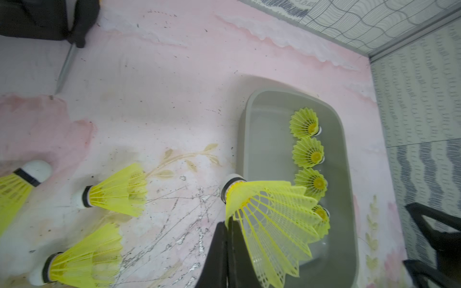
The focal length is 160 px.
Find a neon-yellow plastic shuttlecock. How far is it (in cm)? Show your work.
Location: (308, 149)
Edges: (308, 137), (308, 167)
Size in pixels = 167 − 137 = 30 px
Actual size ≈ 6.2 cm
Depth = focal length × actual size / size in pixels = 160 × 6.2 / 30 = 33.1 cm
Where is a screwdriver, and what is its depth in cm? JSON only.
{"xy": [82, 14], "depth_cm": 23.1}
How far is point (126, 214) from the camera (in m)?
0.229
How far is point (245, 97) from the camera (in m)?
0.346
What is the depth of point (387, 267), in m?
0.441
